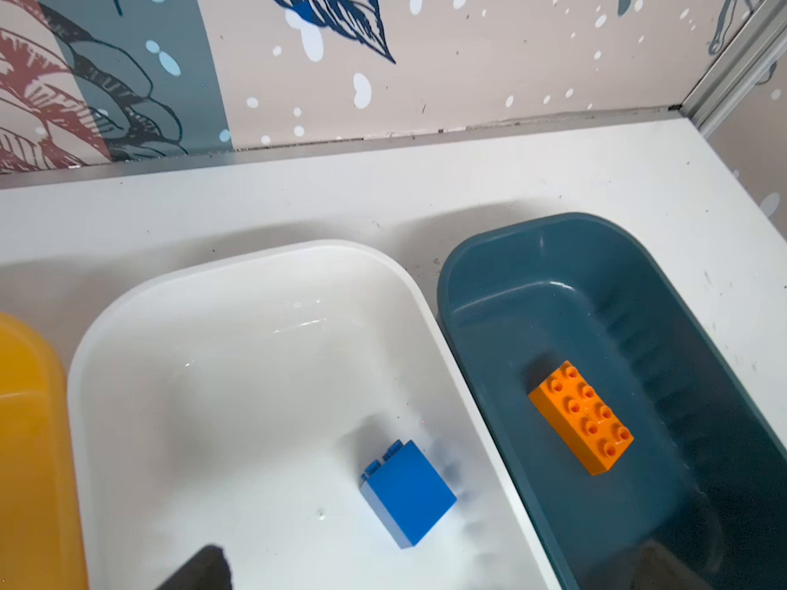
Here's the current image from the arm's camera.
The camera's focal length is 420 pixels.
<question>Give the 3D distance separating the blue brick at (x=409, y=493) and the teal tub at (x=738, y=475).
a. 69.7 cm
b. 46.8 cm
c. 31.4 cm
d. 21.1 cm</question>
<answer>d. 21.1 cm</answer>
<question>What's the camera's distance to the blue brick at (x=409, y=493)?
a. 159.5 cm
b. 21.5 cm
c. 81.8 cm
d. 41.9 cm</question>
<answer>b. 21.5 cm</answer>
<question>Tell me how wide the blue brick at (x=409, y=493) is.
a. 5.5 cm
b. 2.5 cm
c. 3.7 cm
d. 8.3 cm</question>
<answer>c. 3.7 cm</answer>
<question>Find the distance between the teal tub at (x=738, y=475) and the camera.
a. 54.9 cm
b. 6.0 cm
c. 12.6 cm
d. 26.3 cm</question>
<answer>d. 26.3 cm</answer>
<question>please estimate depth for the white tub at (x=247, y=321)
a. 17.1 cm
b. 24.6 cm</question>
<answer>b. 24.6 cm</answer>
